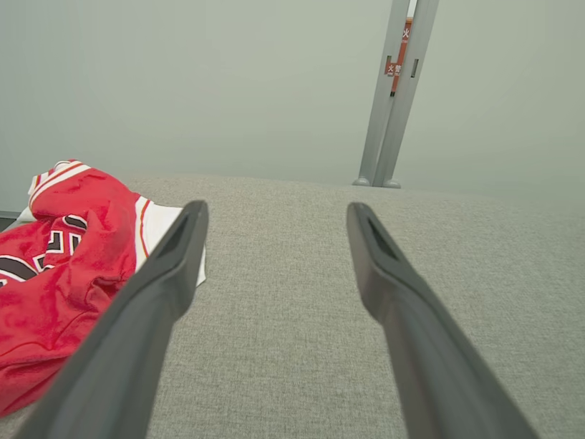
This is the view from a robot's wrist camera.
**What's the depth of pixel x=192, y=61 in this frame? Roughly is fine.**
650 millimetres

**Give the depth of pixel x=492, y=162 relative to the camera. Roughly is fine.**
787 millimetres

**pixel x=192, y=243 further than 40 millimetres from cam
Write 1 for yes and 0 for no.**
1

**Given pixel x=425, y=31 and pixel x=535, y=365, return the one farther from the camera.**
Pixel x=425, y=31

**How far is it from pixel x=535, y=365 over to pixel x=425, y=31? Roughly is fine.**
598 millimetres

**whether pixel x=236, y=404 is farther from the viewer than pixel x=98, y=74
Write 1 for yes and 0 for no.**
0

